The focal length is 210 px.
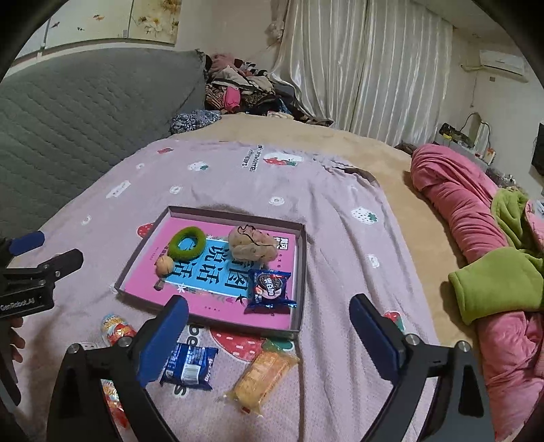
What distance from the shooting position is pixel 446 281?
368mm

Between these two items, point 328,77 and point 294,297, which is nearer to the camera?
point 294,297

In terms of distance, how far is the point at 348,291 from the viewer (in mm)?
334

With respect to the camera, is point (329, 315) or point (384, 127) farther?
point (384, 127)

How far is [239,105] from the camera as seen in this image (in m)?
1.49

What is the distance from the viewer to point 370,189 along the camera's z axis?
60.1 centimetres

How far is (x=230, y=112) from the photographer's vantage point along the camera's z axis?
143.7cm

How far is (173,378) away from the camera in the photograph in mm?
192

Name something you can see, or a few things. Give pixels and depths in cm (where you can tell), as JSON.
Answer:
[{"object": "orange wafer pack", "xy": [261, 377], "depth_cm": 20.5}, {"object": "walnut", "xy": [164, 265], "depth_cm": 31.8}, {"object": "blue cookie pack", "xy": [270, 289], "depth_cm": 30.3}, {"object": "shallow box tray", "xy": [301, 272], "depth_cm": 35.2}, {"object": "green ring", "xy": [187, 242]}, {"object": "beige cloth toy", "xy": [251, 246], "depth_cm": 33.0}]

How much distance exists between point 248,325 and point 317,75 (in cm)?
254.3

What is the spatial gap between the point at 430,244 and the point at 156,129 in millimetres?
1306

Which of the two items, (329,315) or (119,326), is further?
(329,315)

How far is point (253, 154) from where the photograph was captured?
71.4 cm

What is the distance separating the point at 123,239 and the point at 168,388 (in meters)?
0.32

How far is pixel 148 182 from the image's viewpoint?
1.743ft

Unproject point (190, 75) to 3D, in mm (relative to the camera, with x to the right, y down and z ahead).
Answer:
(-562, -1151, 1075)

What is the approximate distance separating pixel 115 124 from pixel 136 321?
854 millimetres

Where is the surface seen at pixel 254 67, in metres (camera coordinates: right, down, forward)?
(-0.177, -2.006, 1.845)
